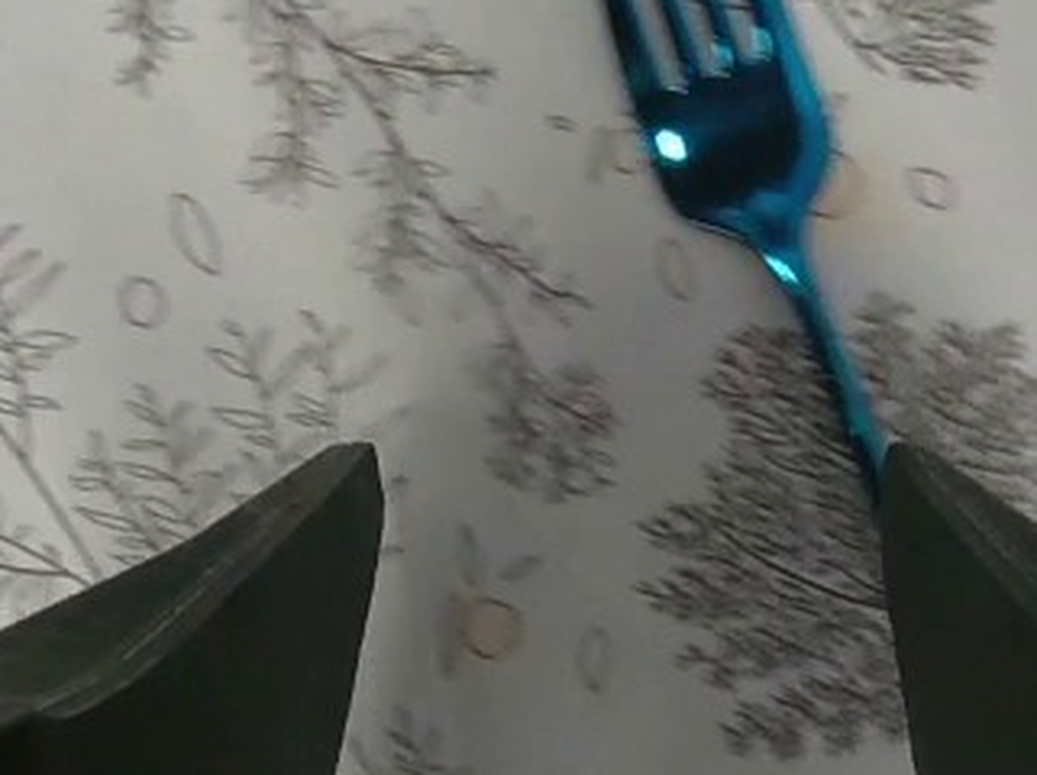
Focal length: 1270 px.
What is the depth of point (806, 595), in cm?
16.3
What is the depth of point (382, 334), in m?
0.166
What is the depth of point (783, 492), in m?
0.164
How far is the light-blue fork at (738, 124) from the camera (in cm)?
16.4
